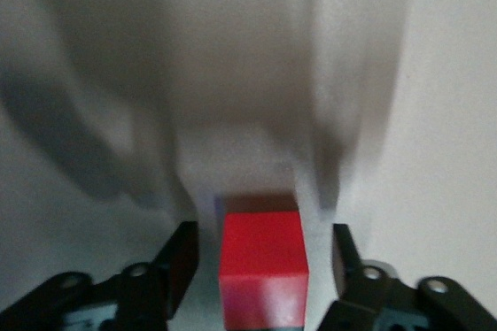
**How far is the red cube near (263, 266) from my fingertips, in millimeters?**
approx. 37 millimeters

